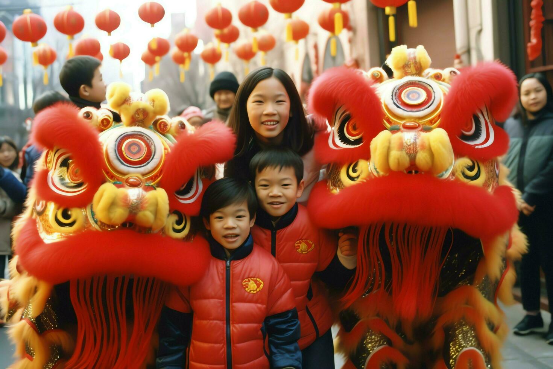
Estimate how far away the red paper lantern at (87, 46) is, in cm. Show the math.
Endpoints: (74, 47), (100, 47)
Physical size ≈ 30.4 cm
Size in the image = 100 − 74 = 26 px
Focal length ≈ 550 px
Distance from the camera = focal length × physical size / size in the image = 550 × 30.4 / 26 = 643.1 cm
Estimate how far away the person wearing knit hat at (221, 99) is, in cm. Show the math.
Endpoints: (229, 71), (213, 118)
Physical size ≈ 38.6 cm
Size in the image = √((229 − 213)² + (118 − 71)²) = 50 px
Distance from the camera = focal length × physical size / size in the image = 550 × 38.6 / 50 = 424.6 cm
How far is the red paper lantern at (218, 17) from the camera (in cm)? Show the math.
Endpoints: (209, 27), (228, 9)
Physical size ≈ 29.0 cm
Size in the image = √((228 − 209)² + (27 − 9)²) = 26 px
Distance from the camera = focal length × physical size / size in the image = 550 × 29.0 / 26 = 613.5 cm
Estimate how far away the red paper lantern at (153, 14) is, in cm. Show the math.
Endpoints: (143, 21), (160, 4)
Physical size ≈ 26.4 cm
Size in the image = √((160 − 143)² + (21 − 4)²) = 24 px
Distance from the camera = focal length × physical size / size in the image = 550 × 26.4 / 24 = 605.0 cm
